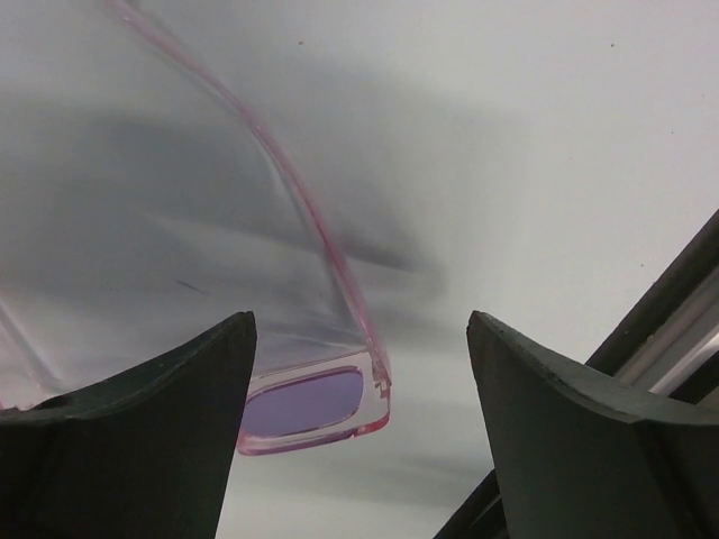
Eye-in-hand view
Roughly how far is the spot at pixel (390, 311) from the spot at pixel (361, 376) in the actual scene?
About 3.8cm.
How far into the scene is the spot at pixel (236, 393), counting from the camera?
The spot at pixel (236, 393) sits about 12.8cm away.
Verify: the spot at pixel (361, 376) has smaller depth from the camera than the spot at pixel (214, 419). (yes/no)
no
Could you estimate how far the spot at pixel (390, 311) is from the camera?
It's roughly 17.1cm from the lens.
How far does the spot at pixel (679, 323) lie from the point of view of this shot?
I'd estimate 18.2cm.
